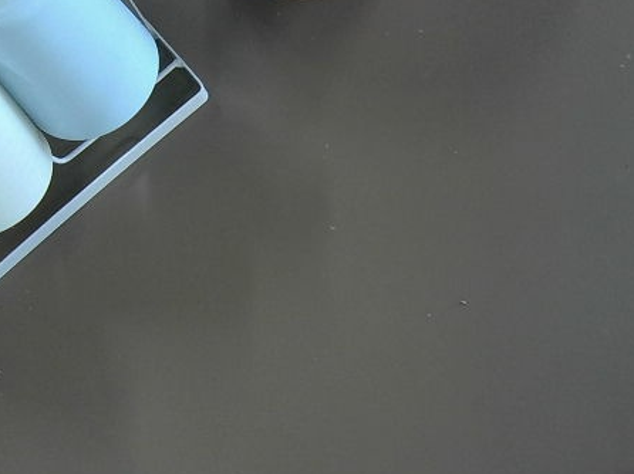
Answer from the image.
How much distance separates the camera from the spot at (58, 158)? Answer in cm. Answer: 42.1
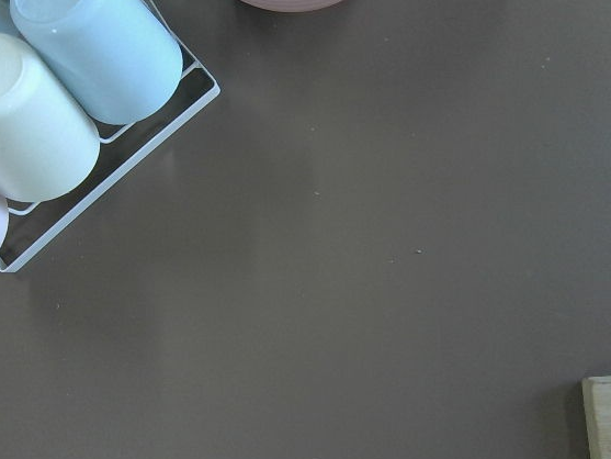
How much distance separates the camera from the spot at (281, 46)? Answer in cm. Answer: 41.8
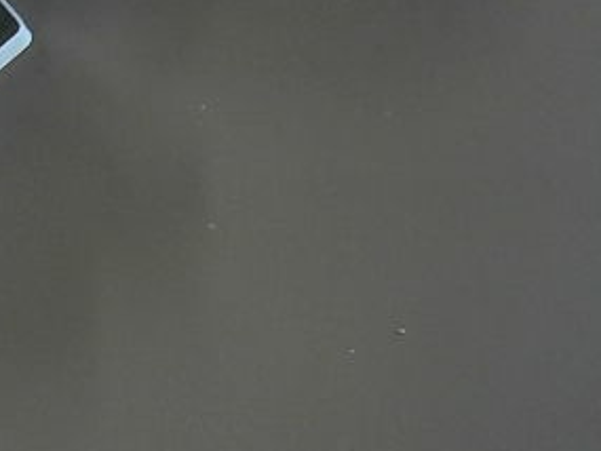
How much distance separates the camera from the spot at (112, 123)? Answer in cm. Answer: 42.1
